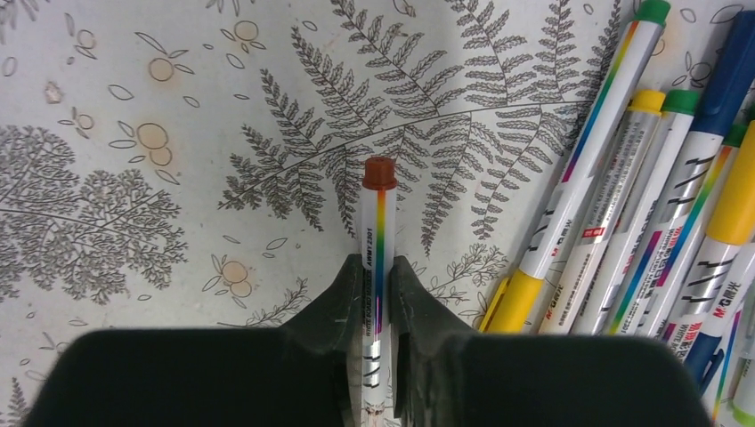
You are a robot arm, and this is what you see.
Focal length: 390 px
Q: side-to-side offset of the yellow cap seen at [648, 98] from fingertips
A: right by 0.091 metres
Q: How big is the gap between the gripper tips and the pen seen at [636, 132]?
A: ~0.103 metres
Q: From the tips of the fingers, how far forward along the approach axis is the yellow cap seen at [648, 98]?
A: ~0.032 metres
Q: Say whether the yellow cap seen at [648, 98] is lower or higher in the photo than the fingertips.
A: higher
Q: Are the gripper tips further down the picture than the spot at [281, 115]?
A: yes
